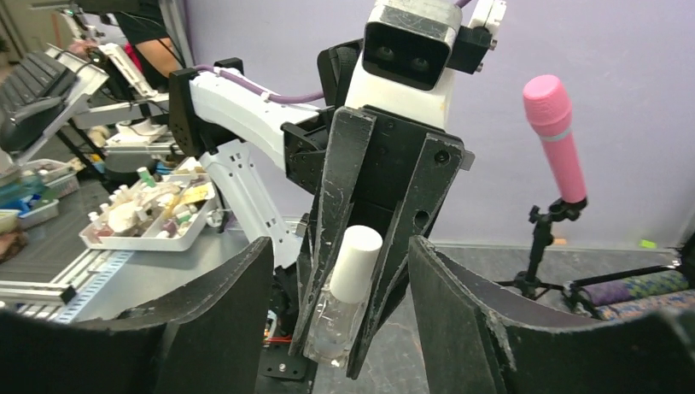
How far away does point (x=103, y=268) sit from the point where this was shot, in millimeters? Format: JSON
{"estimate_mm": 773}

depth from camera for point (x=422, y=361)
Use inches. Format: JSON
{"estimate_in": 21.9}

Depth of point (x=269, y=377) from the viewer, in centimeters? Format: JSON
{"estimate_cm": 54.4}

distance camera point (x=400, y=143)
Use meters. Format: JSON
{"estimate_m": 0.200}

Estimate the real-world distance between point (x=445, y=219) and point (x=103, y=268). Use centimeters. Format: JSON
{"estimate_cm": 75.1}

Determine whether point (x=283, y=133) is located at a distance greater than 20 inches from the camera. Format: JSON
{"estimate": false}

